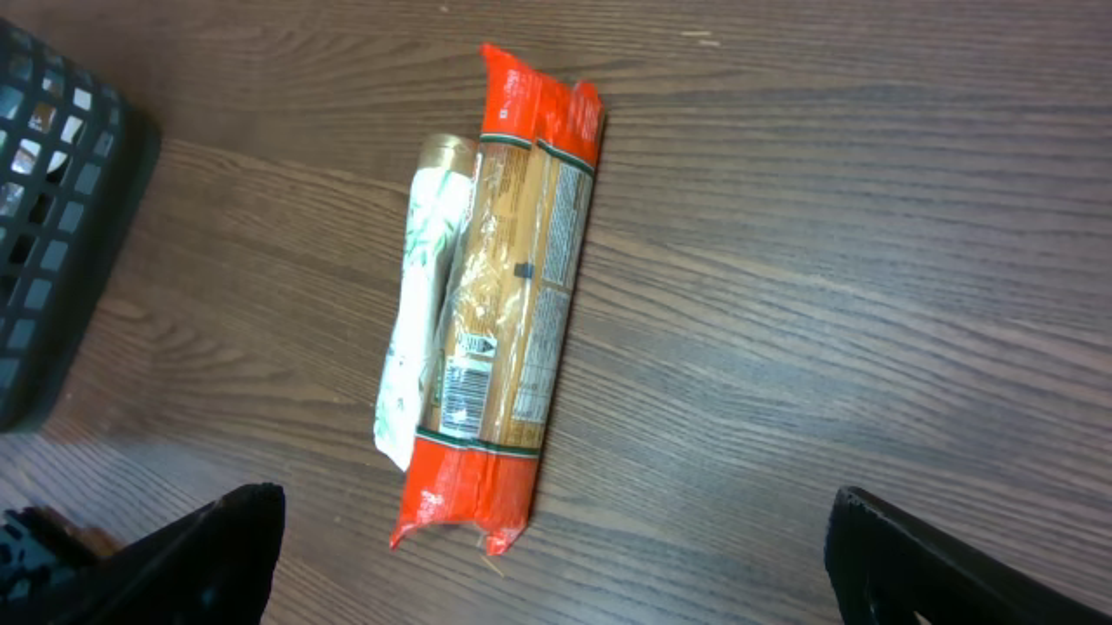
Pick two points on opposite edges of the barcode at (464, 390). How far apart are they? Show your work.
Physical size: about 4.4 cm
Edges: (456, 437), (470, 360)
Size in pixels = sqrt((470 - 456)^2 + (437 - 360)^2) = 78 px
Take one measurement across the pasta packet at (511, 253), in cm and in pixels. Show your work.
Physical size: about 27.0 cm
Edges: (462, 521), (545, 74)
Size in pixels = sqrt((545 - 462)^2 + (521 - 74)^2) = 455 px
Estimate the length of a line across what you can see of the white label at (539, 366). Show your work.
Physical size: about 8.1 cm
Edges: (528, 420), (556, 289)
Size in pixels = sqrt((556 - 528)^2 + (420 - 289)^2) = 134 px
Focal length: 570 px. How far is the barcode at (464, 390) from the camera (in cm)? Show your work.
Depth = focal length * physical size / size in pixels = 570 * 4.4 / 78 = 32.2 cm
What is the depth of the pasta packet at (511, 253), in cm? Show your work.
Depth = focal length * physical size / size in pixels = 570 * 27.0 / 455 = 33.8 cm
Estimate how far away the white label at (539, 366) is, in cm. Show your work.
Depth = focal length * physical size / size in pixels = 570 * 8.1 / 134 = 34.5 cm
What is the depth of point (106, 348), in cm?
52.4
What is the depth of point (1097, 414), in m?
0.264
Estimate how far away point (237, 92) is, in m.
0.525
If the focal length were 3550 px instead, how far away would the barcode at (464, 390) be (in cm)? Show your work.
Depth = focal length * physical size / size in pixels = 3550 * 4.4 / 78 = 200.3 cm
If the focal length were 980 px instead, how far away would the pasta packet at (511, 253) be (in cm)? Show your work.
Depth = focal length * physical size / size in pixels = 980 * 27.0 / 455 = 58.2 cm
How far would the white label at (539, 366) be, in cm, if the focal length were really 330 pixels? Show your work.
Depth = focal length * physical size / size in pixels = 330 * 8.1 / 134 = 19.9 cm
